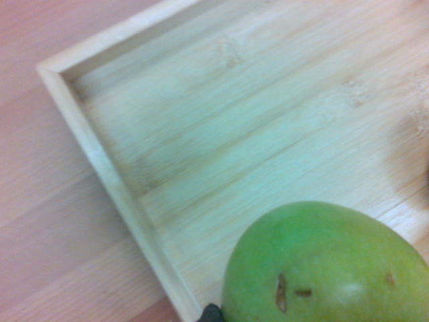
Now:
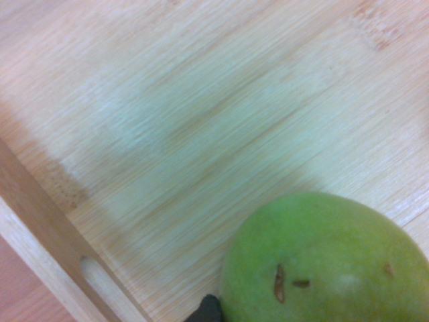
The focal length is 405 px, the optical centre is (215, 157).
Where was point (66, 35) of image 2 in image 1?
[158, 80]
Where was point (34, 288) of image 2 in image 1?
[123, 239]
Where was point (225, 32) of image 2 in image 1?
[258, 87]
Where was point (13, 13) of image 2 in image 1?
[128, 63]
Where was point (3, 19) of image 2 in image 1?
[121, 66]
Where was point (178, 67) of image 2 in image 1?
[226, 106]
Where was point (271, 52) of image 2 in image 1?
[286, 102]
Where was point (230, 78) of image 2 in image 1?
[258, 116]
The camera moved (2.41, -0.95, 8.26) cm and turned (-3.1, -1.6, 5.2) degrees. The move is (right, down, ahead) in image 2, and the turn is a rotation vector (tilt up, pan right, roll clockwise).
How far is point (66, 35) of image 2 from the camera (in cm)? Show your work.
Same point in image 1: (158, 80)
Lens distortion: small
With the camera's turn undone = (158, 80) rotated by (3.1, 1.6, -5.2) degrees = (161, 62)
Parallax in x = 161 − 66 = 95 px
Pixels from centre = 161 − 215 = -54 px
Depth = (focal length × move right − pixels from centre × move ahead) ÷ parallax = (405 × 2.41 − (-54) × 8.26) ÷ 95 = (976.05 − (-446.04)) ÷ 95 = 1422.09 ÷ 95 = 15.0 cm
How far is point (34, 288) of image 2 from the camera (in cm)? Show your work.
Same point in image 1: (123, 239)
Lens distortion: small
With the camera's turn undone = (123, 239) rotated by (3.1, 1.6, -5.2) degrees = (142, 223)
Parallax in x = 142 − 34 = 108 px
Pixels from centre = 142 − 215 = -73 px
Depth = (focal length × move right − pixels from centre × move ahead) ÷ parallax = (405 × 2.41 − (-73) × 8.26) ÷ 108 = (976.05 − (-602.98)) ÷ 108 = 1579.03 ÷ 108 = 14.6 cm
